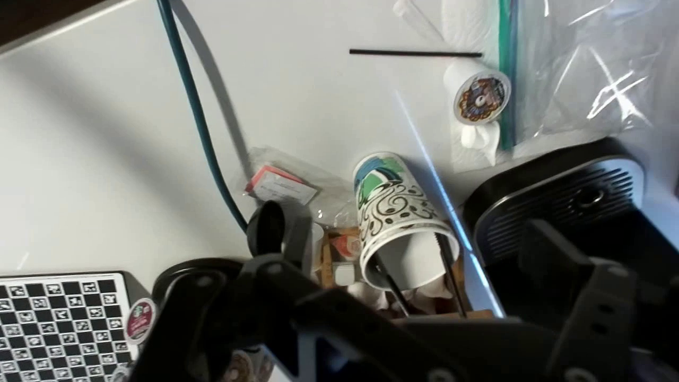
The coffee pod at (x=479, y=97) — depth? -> 0.329 m
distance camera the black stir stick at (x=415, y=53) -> 0.340 m
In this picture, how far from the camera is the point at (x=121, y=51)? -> 0.312 m
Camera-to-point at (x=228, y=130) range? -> 0.372 m
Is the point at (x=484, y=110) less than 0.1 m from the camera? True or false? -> false
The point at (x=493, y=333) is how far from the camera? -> 0.093 m
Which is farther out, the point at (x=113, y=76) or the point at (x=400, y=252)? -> the point at (x=400, y=252)
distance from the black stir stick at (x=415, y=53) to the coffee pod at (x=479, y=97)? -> 0.068 m
